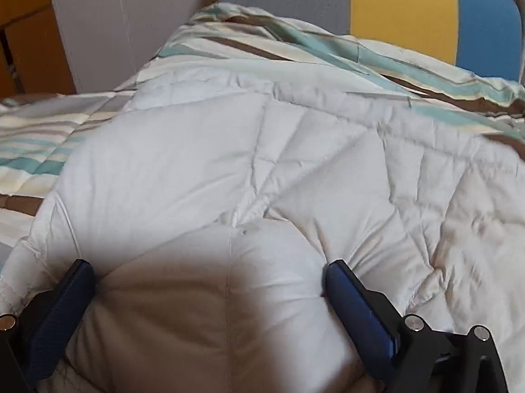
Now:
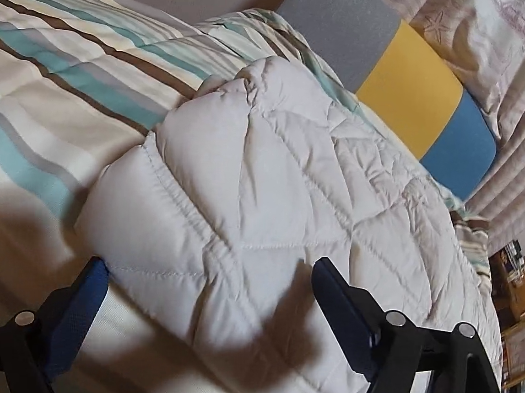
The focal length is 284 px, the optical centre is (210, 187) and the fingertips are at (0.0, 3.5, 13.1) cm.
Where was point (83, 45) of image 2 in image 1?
out of view
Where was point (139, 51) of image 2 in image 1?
[31, 182]
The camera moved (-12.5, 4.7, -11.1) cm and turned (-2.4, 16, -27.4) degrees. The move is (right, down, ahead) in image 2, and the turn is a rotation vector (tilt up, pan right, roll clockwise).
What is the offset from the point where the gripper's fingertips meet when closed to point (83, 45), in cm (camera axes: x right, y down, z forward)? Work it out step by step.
In image 1: out of view, so can't triangulate
Depth ≈ 25.5 cm
Right of the camera ≈ -13.6 cm
Down from the camera ≈ -15.2 cm
Offset = (right, down, depth) - fingertips = (-13.6, -15.2, 25.5) - (0.0, 3.5, 13.1) = (-13.6, -18.7, 12.4) cm
Would closing now pinch that exact spot? no
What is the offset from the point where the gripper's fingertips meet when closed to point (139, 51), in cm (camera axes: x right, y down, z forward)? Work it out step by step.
In image 1: (31, 182)
Lens distortion: too large to triangulate
Depth ≈ 28.8 cm
Right of the camera ≈ -8.1 cm
Down from the camera ≈ -15.4 cm
Offset = (right, down, depth) - fingertips = (-8.1, -15.4, 28.8) - (0.0, 3.5, 13.1) = (-8.1, -18.9, 15.7) cm
Would closing now pinch that exact spot? no
